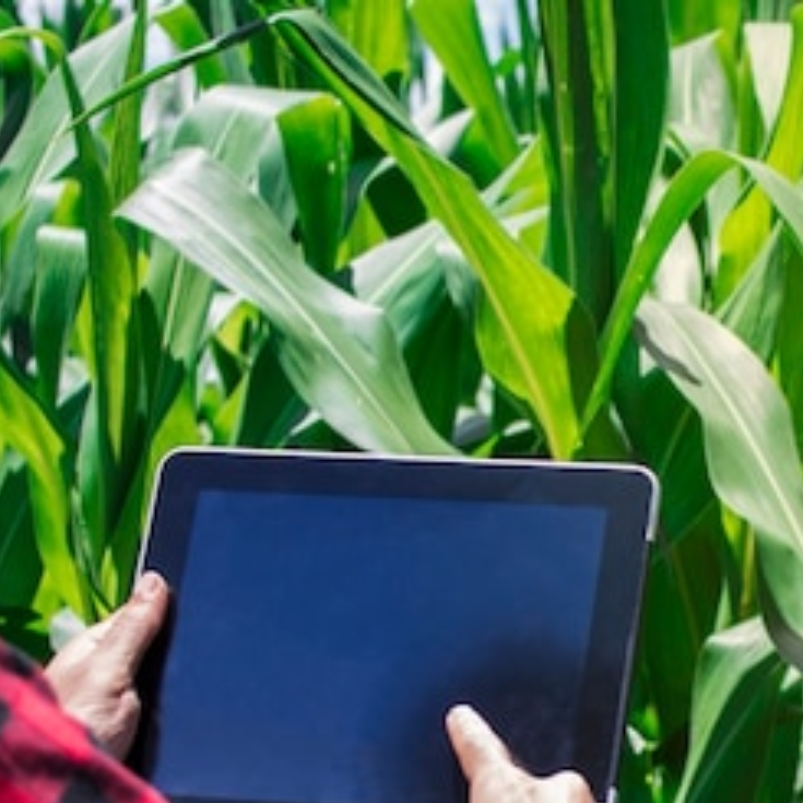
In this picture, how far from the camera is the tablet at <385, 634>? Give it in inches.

About 70 inches

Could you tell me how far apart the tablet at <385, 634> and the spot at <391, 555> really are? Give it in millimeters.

About 46 millimeters

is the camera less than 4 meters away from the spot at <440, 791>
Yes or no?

Yes

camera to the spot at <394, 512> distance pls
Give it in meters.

About 1.81 meters

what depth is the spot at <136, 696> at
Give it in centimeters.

About 177 centimeters

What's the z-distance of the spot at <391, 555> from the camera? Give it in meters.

About 1.79 meters

